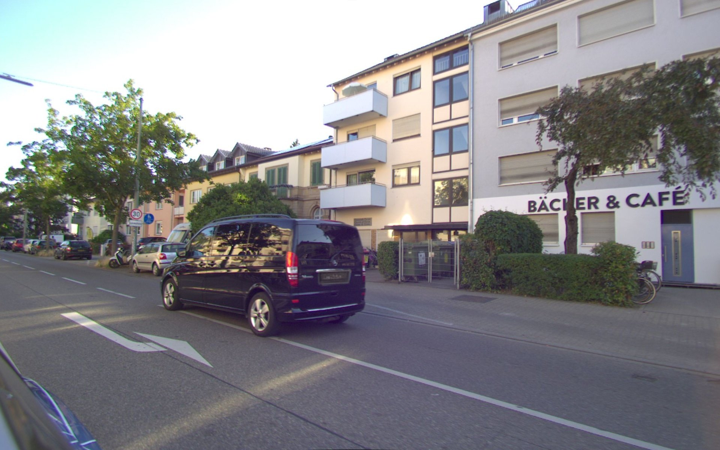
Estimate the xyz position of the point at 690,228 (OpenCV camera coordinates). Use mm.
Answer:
(12325, 171, 13727)

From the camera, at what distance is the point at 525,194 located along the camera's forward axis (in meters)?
17.3

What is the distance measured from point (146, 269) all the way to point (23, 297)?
762 cm

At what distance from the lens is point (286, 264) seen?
536 cm

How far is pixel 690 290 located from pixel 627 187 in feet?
14.0

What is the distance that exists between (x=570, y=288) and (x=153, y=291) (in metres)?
11.9

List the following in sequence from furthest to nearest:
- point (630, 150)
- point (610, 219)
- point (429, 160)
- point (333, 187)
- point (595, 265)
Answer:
point (333, 187)
point (429, 160)
point (610, 219)
point (595, 265)
point (630, 150)

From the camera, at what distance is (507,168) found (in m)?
18.2

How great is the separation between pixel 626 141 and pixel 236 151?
3284 centimetres

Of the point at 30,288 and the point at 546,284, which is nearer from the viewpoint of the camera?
the point at 546,284

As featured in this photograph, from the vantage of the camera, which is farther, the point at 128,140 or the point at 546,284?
the point at 128,140

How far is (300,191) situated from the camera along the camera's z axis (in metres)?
27.5

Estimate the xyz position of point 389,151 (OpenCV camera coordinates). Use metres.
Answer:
(2.15, -4.29, 22.75)

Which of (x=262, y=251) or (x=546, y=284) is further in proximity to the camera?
(x=546, y=284)

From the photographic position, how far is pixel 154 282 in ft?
47.2

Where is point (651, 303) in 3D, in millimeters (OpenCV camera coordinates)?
(7512, 1964, 9450)

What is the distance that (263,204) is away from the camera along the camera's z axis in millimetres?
22142

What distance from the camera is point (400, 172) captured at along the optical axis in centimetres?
2439

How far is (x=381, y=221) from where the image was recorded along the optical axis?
22890 mm

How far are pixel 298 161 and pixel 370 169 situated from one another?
21.1 feet

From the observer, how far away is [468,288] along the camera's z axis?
11.9 meters

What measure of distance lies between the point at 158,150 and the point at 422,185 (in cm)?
1471

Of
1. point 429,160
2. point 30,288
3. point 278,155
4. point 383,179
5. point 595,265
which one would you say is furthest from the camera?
point 278,155
